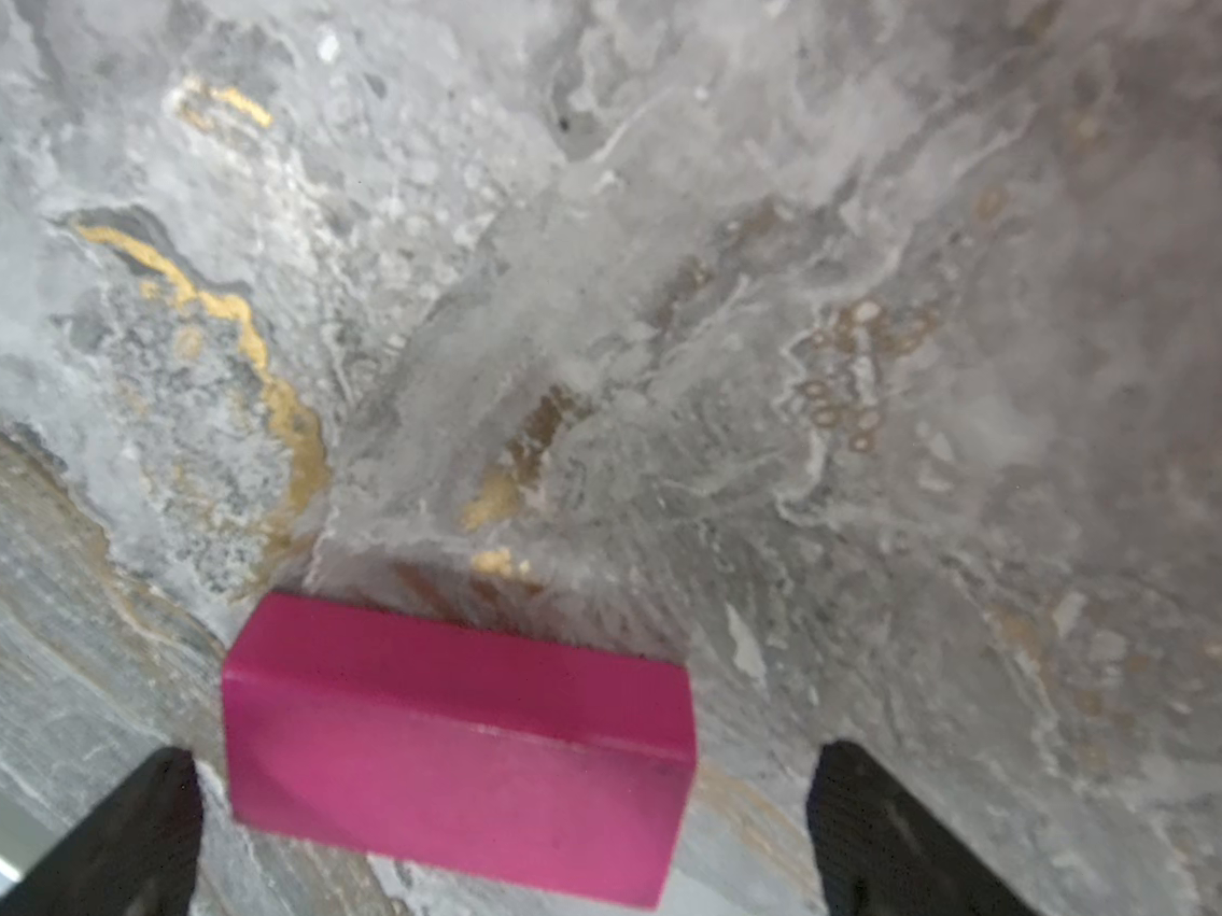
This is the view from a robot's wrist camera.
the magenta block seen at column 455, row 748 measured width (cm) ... 3.1
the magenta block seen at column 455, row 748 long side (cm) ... 5.9
